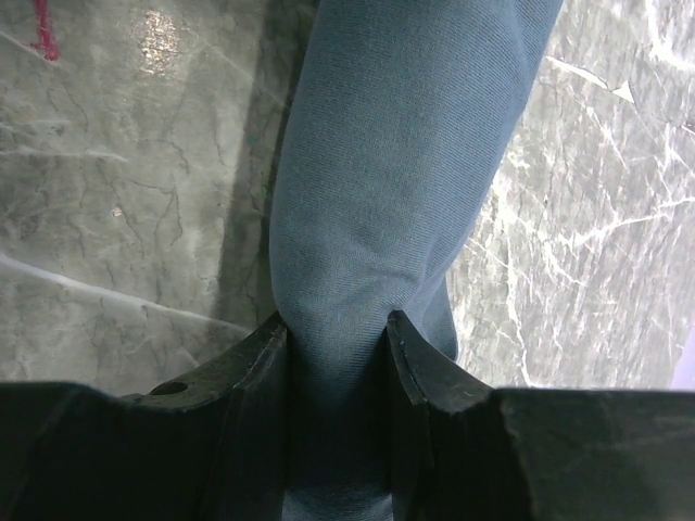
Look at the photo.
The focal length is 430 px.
* **the spot at pixel (81,496) observed depth:** 2.9 centimeters
* **camera range to the spot at pixel (351,270):** 12.3 centimeters
* **lens-to-spot at pixel (101,65) distance:** 11.1 centimeters
* **viewer distance to the spot at pixel (310,361):** 9.2 centimeters
